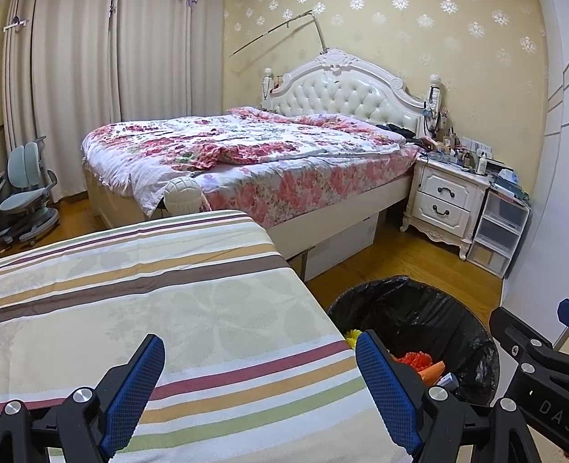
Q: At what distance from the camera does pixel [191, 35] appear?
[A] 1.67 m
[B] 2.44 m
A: B
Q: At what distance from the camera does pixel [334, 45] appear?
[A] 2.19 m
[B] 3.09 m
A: A
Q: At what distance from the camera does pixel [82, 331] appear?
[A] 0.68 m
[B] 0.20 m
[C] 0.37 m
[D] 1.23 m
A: B
